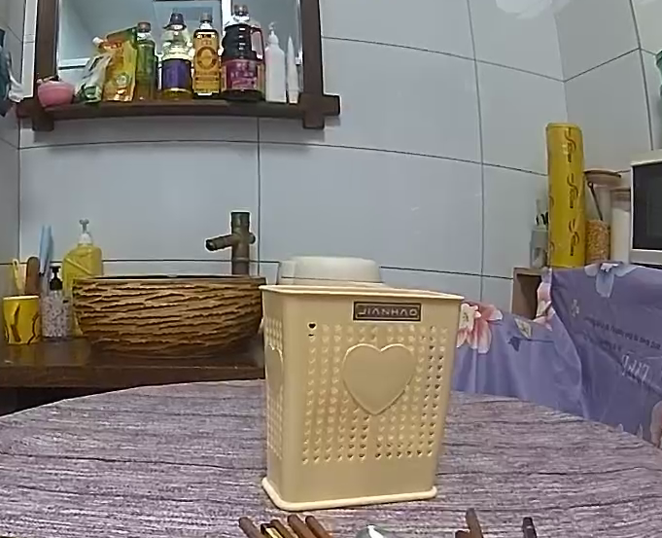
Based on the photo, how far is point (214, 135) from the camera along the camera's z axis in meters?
1.450

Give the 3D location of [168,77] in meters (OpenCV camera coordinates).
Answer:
(-0.354, -0.467, 1.339)

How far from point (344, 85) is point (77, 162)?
0.705m

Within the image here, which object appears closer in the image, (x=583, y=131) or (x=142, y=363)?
(x=142, y=363)

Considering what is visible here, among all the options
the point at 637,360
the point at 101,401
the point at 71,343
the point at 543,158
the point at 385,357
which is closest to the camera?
the point at 385,357

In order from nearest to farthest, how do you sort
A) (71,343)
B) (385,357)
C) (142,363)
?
(385,357) → (142,363) → (71,343)

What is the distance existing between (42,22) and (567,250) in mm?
1411

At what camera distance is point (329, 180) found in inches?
59.40

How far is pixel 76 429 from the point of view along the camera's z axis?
55.1 centimetres

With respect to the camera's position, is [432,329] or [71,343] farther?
[71,343]

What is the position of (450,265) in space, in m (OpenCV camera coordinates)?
(0.319, -0.020, 1.576)

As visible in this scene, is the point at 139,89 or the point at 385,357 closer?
the point at 385,357

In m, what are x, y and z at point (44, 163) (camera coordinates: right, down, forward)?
(-0.691, -0.290, 1.361)

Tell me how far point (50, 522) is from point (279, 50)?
1287 millimetres

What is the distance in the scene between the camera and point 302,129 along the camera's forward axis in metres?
1.495

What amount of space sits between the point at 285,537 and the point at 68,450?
257 mm

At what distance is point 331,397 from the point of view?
40.8 centimetres

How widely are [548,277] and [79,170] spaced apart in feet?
3.833

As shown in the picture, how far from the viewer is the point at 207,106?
1.363 m

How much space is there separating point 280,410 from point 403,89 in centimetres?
130.2

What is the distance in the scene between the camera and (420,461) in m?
0.440

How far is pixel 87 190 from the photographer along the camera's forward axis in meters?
1.382

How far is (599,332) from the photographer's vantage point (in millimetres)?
1197
